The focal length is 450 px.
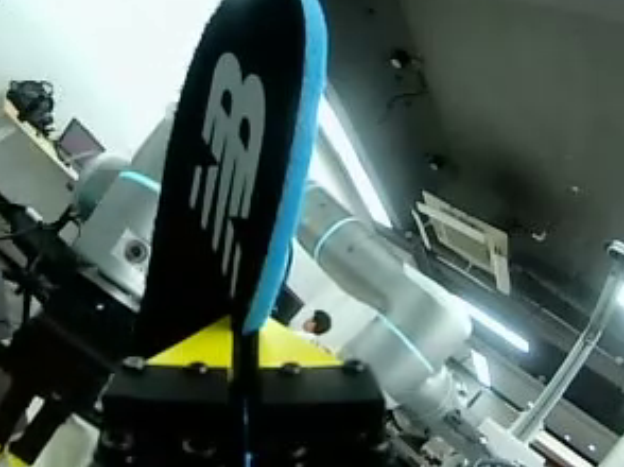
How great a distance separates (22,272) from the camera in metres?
2.101

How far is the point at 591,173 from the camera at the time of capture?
10.707 ft

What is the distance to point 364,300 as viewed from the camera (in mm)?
651

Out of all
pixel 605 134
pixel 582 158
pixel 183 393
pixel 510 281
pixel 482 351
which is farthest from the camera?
pixel 482 351

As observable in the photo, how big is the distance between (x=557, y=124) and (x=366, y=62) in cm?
187.2

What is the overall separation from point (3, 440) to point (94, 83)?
3.226 meters

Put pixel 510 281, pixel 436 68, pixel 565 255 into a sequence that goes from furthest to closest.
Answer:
pixel 510 281, pixel 565 255, pixel 436 68

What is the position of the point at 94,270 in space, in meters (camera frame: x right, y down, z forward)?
(-0.153, 0.031, 0.293)

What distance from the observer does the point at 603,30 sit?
86.72 inches

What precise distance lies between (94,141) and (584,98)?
3.644 m

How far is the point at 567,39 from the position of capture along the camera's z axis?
2.506m

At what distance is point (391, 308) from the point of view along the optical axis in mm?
613

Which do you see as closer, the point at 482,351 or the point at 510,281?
the point at 510,281

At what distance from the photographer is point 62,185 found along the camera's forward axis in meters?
3.133

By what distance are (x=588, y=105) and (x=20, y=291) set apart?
4003 mm

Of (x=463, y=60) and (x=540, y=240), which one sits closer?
(x=463, y=60)

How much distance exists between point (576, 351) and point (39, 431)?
105.7 centimetres

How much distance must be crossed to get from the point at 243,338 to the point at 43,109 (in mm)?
3071

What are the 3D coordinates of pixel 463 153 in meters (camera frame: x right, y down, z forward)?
(1.677, -0.812, 4.656)

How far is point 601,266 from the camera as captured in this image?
398.9 cm

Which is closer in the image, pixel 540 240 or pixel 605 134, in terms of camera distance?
pixel 605 134

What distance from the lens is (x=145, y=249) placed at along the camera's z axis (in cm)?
29.4

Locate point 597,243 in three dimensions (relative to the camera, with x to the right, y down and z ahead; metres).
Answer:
(2.852, 0.215, 3.808)
